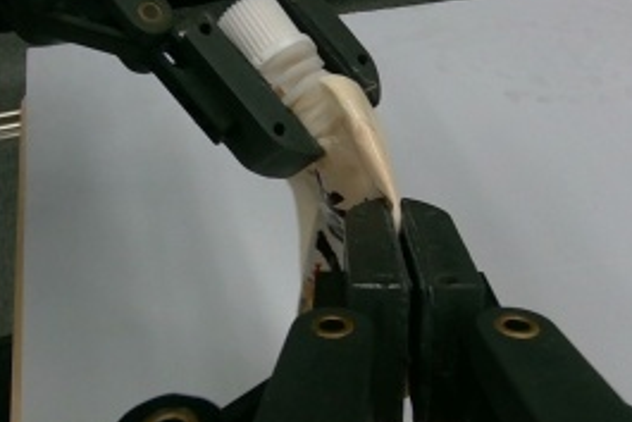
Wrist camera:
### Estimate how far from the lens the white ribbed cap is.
Roughly 0.123 m.

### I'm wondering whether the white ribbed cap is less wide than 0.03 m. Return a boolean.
True

